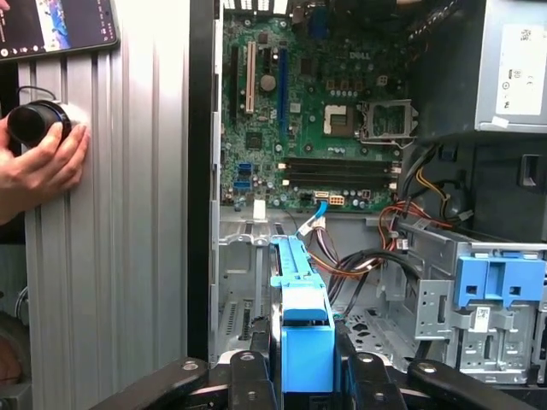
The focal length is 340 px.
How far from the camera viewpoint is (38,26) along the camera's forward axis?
0.422 metres

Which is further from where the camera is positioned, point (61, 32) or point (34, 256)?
point (34, 256)

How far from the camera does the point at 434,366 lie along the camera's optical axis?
10.5cm

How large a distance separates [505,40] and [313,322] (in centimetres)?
32.1

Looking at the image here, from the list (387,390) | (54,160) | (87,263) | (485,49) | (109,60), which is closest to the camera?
(387,390)

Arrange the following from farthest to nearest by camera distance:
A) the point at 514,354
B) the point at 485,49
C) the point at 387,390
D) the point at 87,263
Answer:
the point at 87,263
the point at 514,354
the point at 485,49
the point at 387,390

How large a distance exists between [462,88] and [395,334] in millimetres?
294

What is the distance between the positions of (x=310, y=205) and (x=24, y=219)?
15.39 inches

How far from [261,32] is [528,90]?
299mm

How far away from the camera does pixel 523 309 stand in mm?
324

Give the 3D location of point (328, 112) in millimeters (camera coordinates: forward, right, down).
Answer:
(438, 72, -126)

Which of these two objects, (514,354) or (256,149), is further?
(256,149)

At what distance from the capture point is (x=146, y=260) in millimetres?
470

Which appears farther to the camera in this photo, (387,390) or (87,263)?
(87,263)

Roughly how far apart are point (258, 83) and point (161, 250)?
261 mm

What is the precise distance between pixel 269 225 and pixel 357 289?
16.5 centimetres

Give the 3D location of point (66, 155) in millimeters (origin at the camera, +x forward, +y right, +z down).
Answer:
(417, -258, -68)

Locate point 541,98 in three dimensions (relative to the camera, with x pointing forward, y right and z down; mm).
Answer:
(308, 247, -102)

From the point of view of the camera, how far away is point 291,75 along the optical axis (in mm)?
433

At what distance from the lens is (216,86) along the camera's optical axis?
287 mm

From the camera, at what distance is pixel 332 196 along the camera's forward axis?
1.466 feet

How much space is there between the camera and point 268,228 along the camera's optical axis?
394mm

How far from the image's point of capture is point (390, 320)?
1.508ft
